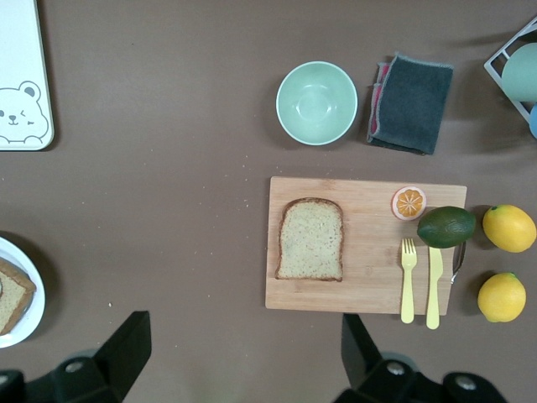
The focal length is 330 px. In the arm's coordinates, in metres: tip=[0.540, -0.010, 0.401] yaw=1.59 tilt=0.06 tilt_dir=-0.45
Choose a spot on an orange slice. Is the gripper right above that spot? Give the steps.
Orange slice: pixel (409, 201)
Going straight down, the gripper lands at: (268, 198)
Error right in the image ≈ 0.235 m
Error up in the image ≈ -0.005 m
Image right, in the arm's axes = (cos(yaw), sin(yaw)) = (cos(1.59), sin(1.59)) = (-0.019, 1.000)
Image up, in the arm's axes = (-sin(yaw), cos(yaw)) = (-1.000, -0.019)
Move = error right × image right + error up × image up = 0.235 × (-0.019, 1.000) + (-0.005) × (-1.000, -0.019) = (0.001, 0.235) m
Target = tip + move = (0.540, -0.010) + (0.001, 0.235) = (0.541, 0.225) m
Length of the move = √(0.001² + 0.235²) = 0.235 m
Lined up (within 0.02 m)? 0.235 ≥ 0.02, so no
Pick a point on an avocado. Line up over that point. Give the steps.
Avocado: pixel (445, 227)
Going straight down, the gripper lands at: (268, 198)
Error right in the image ≈ 0.271 m
Error up in the image ≈ -0.037 m
Image right, in the arm's axes = (cos(yaw), sin(yaw)) = (cos(1.59), sin(1.59)) = (-0.019, 1.000)
Image up, in the arm's axes = (-sin(yaw), cos(yaw)) = (-1.000, -0.019)
Move = error right × image right + error up × image up = 0.271 × (-0.019, 1.000) + (-0.037) × (-1.000, -0.019) = (0.032, 0.272) m
Target = tip + move = (0.540, -0.010) + (0.032, 0.272) = (0.572, 0.262) m
Length of the move = √(0.032² + 0.272²) = 0.274 m
Lined up before moving (within 0.02 m)? 0.274 ≥ 0.02, so no
